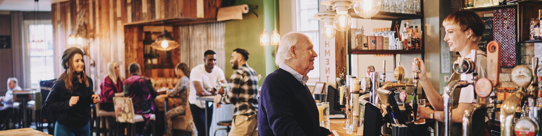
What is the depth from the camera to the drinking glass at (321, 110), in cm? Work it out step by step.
Edge pixels: (319, 93), (326, 122)
Physical size across the view: about 20.3 cm
Size in pixels = sqrt((326 - 319)^2 + (122 - 93)^2) = 30 px
Focal length: about 400 px
Depth = focal length * physical size / size in pixels = 400 * 20.3 / 30 = 270.7 cm
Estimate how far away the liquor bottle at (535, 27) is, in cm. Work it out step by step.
Edge pixels: (535, 18), (535, 40)
Physical size across the view: about 18.6 cm
Size in pixels = 40 - 18 = 22 px
Depth = focal length * physical size / size in pixels = 400 * 18.6 / 22 = 338.2 cm
